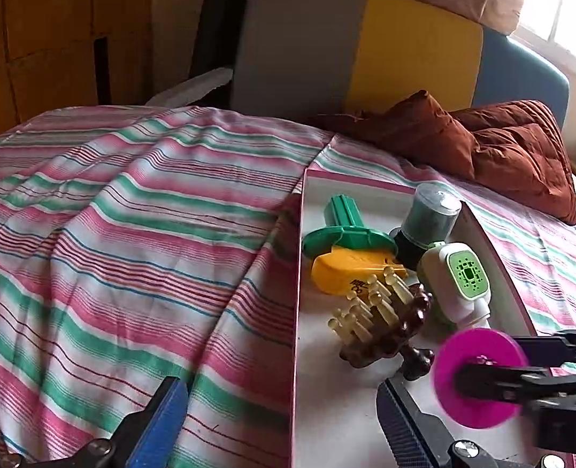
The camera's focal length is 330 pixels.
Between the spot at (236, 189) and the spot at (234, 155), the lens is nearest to the spot at (236, 189).
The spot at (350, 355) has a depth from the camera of 18 cm.
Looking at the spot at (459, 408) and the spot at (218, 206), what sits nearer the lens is the spot at (459, 408).
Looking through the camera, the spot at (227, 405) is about 16 cm away.
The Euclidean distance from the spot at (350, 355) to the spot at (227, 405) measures 8 cm.
